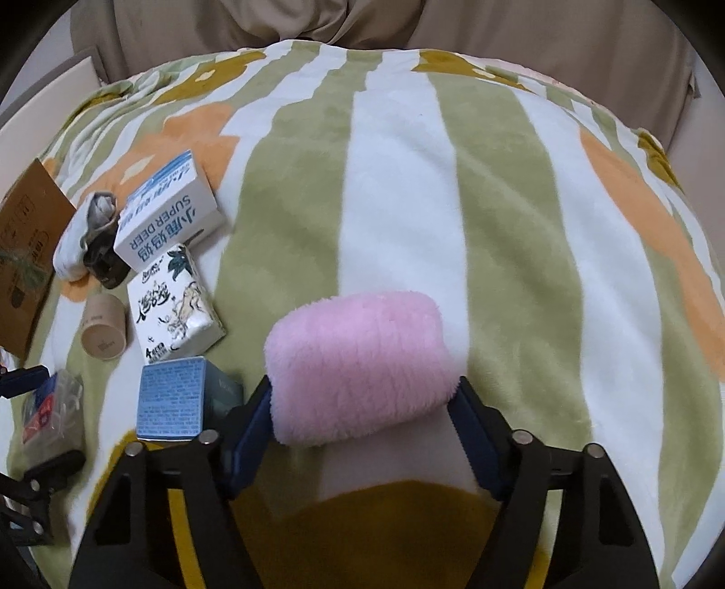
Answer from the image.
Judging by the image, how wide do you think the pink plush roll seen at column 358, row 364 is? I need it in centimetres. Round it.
Probably around 7 cm.

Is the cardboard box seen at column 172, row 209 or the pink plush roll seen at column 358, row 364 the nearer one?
Going with the pink plush roll.

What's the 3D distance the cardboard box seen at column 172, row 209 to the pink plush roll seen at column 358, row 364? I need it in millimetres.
They're about 126 mm apart.

